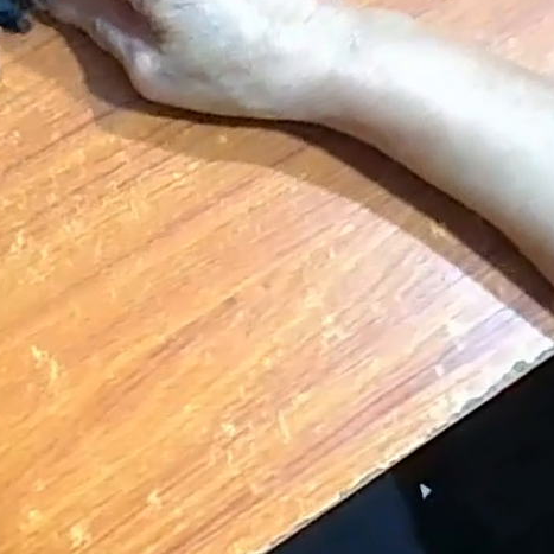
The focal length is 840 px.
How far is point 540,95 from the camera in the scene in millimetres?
306

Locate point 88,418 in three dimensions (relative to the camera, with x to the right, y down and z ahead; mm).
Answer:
(-72, 53, 322)

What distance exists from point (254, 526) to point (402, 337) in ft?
0.29

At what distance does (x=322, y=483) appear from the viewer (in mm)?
320

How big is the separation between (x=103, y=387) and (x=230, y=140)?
0.367 feet

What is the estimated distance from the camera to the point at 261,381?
0.33m

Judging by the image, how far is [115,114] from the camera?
1.142 ft

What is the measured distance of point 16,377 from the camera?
32.3 centimetres

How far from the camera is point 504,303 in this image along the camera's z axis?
338mm

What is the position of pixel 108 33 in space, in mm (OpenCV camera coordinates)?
(-67, -96, 322)

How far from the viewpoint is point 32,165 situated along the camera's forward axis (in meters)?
0.34

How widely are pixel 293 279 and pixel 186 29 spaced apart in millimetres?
106

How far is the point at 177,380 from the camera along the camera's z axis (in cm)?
32.7

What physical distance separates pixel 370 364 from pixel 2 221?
0.517 feet

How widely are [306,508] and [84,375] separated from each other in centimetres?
9.7

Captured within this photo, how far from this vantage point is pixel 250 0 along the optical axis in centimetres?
29.8

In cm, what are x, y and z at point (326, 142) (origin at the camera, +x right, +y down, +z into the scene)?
(2.1, -5.6, 34.7)
